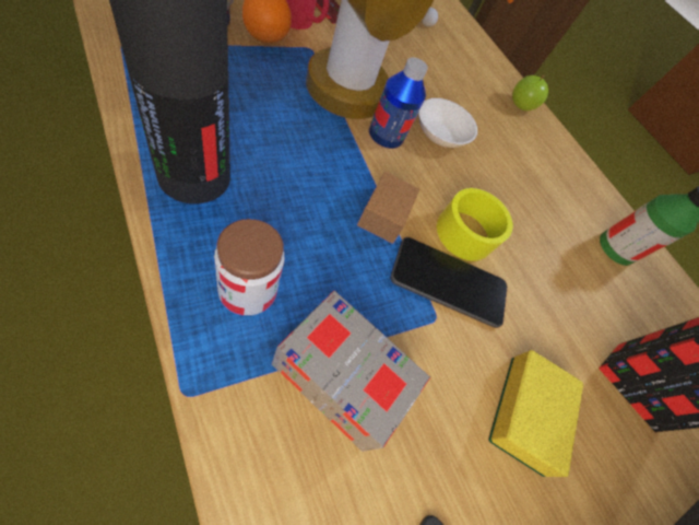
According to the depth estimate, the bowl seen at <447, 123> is 668 mm from the camera.
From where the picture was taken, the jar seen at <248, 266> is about 335 mm away.
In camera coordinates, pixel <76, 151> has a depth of 1253 mm.
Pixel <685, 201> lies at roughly 524 mm from the camera.
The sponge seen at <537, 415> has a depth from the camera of 410 mm.
